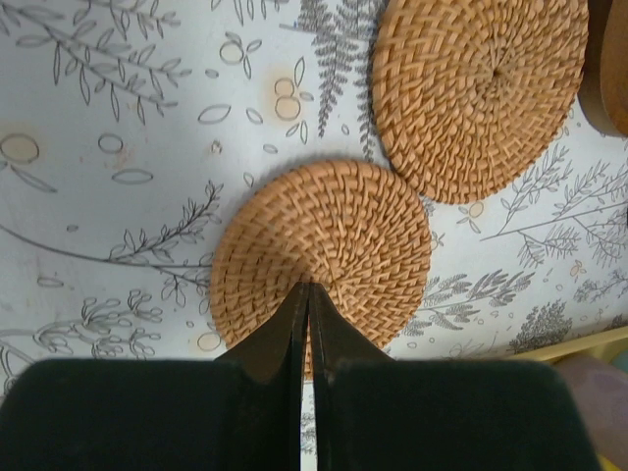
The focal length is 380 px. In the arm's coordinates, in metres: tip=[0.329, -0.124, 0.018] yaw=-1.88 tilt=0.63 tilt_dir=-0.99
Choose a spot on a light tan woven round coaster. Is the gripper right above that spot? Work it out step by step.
Light tan woven round coaster: pixel (476, 78)
Spot straight below the gripper: (298, 279)
Error right in the picture ≈ 0.074 m
Error up in the picture ≈ 0.077 m
Picture right, in the arm's axes = (cos(yaw), sin(yaw)) = (cos(-1.88), sin(-1.88)) = (-0.304, -0.953)
Picture up, in the arm's axes = (-sin(yaw), cos(yaw)) = (0.953, -0.304)
Move = error right × picture right + error up × picture up = 0.074 × (-0.304, -0.953) + 0.077 × (0.953, -0.304) = (0.051, -0.094) m
New position = tip + move = (0.329, -0.124) + (0.051, -0.094) = (0.380, -0.218) m
Length of the move = √(0.051² + (-0.094)²) = 0.107 m
Lined up (within 0.02 m)? 0.107 ≥ 0.02, so no
